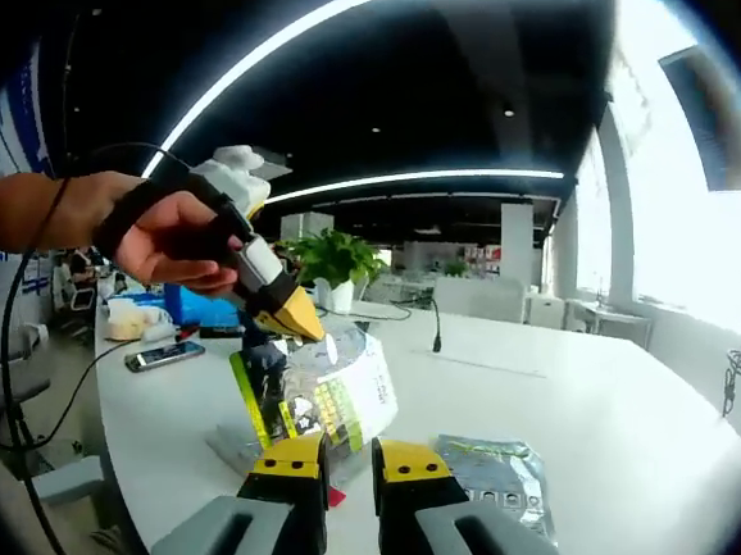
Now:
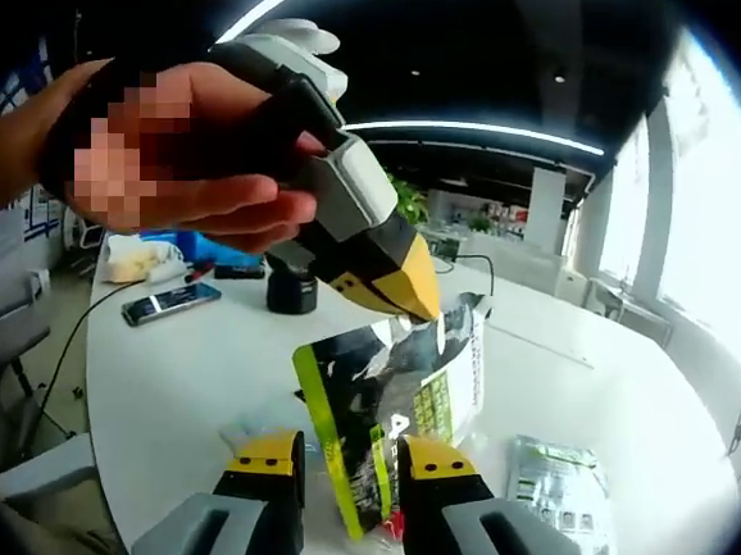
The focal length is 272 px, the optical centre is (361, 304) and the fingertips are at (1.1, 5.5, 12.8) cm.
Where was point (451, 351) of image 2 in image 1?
[344, 362]
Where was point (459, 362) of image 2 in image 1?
[353, 369]
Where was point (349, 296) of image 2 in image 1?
[268, 325]
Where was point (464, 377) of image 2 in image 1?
[368, 380]
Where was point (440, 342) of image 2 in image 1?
[331, 355]
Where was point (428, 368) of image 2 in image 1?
[323, 372]
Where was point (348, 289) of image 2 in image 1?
[266, 320]
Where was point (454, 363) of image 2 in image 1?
[348, 370]
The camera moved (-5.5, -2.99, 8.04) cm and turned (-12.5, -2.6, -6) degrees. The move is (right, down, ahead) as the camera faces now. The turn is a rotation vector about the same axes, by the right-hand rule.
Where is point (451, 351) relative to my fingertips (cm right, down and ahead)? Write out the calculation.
Same point in image 1: (344, 362)
Lens distortion: small
Corrected for the turn = (344, 362) rotated by (12.5, 2.6, 6) degrees = (354, 300)
Parallax in x = 354 - 451 = -97 px
Pixels from centre = 354 - 361 = -7 px
Depth = (focal length * move right - pixels from centre * move ahead) / parallax = (272 * (-5.5) - (-7) * 8.04) / (-97) = (-1496 - (-56.28)) / (-97) = -1439.72 / (-97) = 14.8 cm
Right of the camera ~ 5.2 cm
Down from the camera ~ 2.7 cm
Offset = (right, down, depth) - fingertips = (5.2, 2.7, 14.8) - (1.1, 5.5, 12.8) = (4.1, -2.8, 2.0) cm
Would the fingertips close on that exact spot? no
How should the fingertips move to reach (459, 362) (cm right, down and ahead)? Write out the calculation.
Same point in image 1: (353, 369)
Lens distortion: too large to triangulate
Estimated depth ~ 15.6 cm
Right of the camera ~ 6.0 cm
Down from the camera ~ 3.5 cm
Offset = (right, down, depth) - fingertips = (6.0, 3.5, 15.6) - (1.1, 5.5, 12.8) = (4.9, -2.0, 2.8) cm
Would the fingertips close on that exact spot? no
